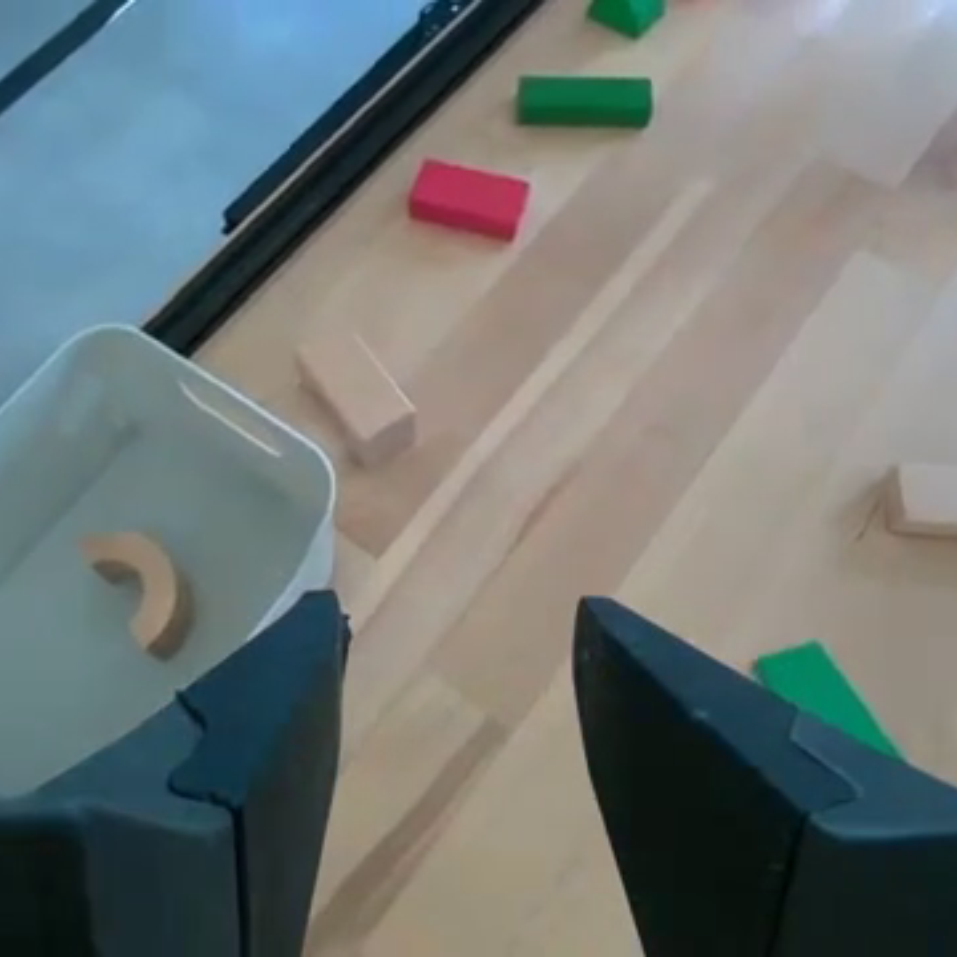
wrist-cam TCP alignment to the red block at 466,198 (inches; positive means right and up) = [1.3, 1.7]
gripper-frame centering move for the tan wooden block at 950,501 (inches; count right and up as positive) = [9.6, -3.2]
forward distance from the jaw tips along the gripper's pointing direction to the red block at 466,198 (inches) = 15.6
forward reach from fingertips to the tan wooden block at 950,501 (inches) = 10.4
